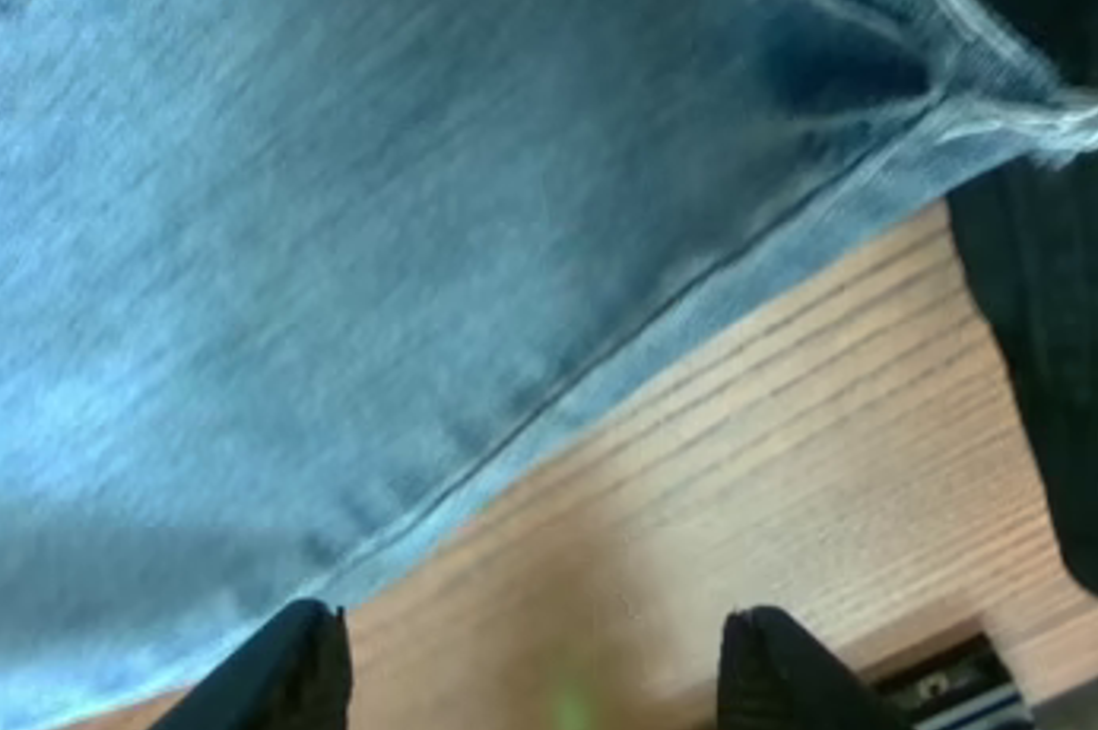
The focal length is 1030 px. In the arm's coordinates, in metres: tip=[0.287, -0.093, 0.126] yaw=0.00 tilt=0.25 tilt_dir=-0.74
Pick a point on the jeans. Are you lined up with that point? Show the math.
Jeans: pixel (382, 77)
Going straight down, the gripper lands at: (408, 89)
Error right in the picture ≈ -0.004 m
Error up in the picture ≈ 0.003 m
Picture right, in the arm's axes = (cos(yaw), sin(yaw)) = (cos(0.00), sin(0.00)) = (1.000, 0.000)
Picture up, in the arm's axes = (-sin(yaw), cos(yaw)) = (0.000, 1.000)
Move = error right * picture right + error up * picture up = -0.004 * (1.000, 0.000) + 0.003 * (0.000, 1.000) = (-0.004, 0.003) m
Target = tip + move = (0.287, -0.093) + (-0.004, 0.003) = (0.283, -0.090) m
Length of the move = sqrt((-0.004)^2 + 0.003^2) = 0.005 m
Lined up (within 0.02 m)? 0.005 < 0.02, so yes
